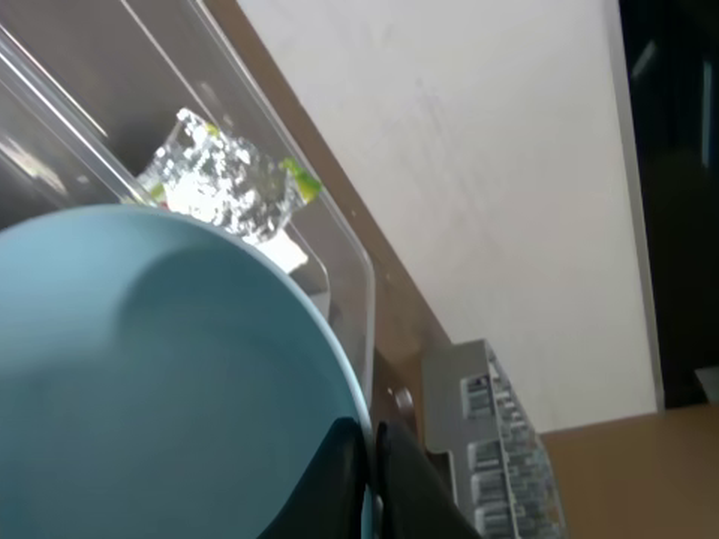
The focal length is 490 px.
- Which is further off, the spot at pixel 205,452 or the spot at pixel 375,178?
(A) the spot at pixel 205,452
(B) the spot at pixel 375,178
- B
- How far does the spot at pixel 412,244 lie from the point of view of this shot?
(A) 30 in
(B) 17 in
- A
- Say whether the spot at pixel 336,177 is located less than 10 in from the camera that shot this.
(A) No
(B) Yes
- A
- From where this photo was taken, how far away is the spot at pixel 604,508?
(A) 26 in
(B) 42 in
- B
- ok so the spot at pixel 336,440 and the spot at pixel 14,39, which one is further away from the camera in this shot
(A) the spot at pixel 14,39
(B) the spot at pixel 336,440
- A
